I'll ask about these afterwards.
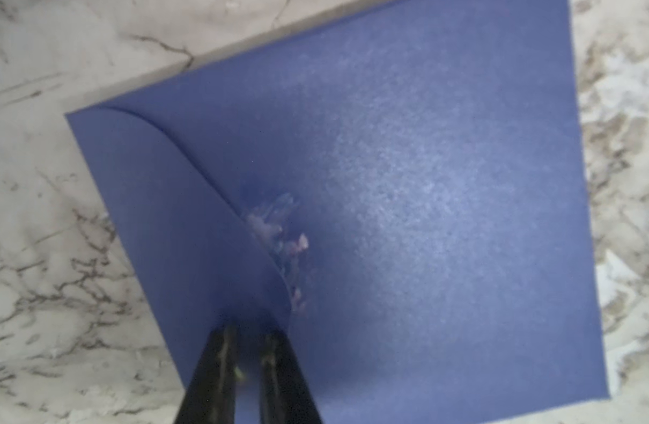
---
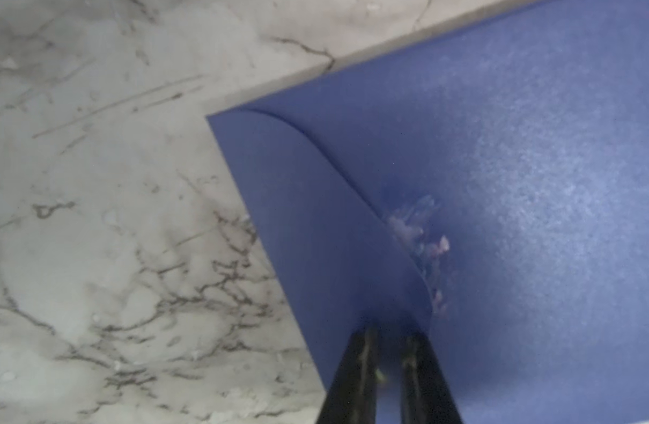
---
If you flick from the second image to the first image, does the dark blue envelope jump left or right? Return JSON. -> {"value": "left"}
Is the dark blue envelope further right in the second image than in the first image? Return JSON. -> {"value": "yes"}
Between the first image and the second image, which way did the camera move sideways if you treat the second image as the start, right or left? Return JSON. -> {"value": "right"}
